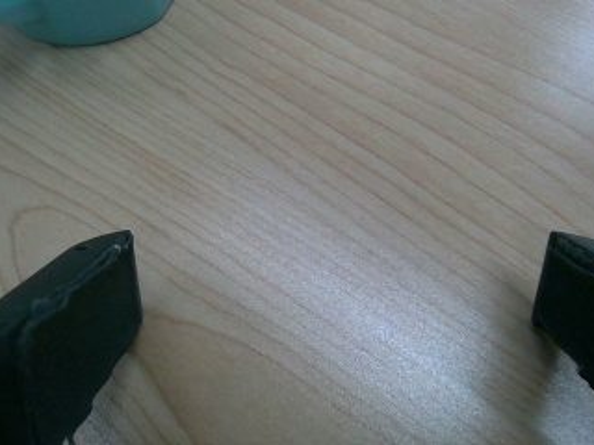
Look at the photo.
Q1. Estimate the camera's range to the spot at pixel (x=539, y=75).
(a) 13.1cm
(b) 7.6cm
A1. (a) 13.1cm

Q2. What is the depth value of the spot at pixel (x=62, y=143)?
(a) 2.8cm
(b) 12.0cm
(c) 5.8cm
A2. (b) 12.0cm

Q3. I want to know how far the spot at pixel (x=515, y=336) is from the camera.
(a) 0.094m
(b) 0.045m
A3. (a) 0.094m

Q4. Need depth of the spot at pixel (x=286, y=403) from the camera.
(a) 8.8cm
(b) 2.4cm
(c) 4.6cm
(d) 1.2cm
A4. (a) 8.8cm

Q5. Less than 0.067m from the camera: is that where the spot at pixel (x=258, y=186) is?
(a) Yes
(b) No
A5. (b) No

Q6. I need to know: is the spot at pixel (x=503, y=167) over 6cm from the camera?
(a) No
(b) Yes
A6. (b) Yes

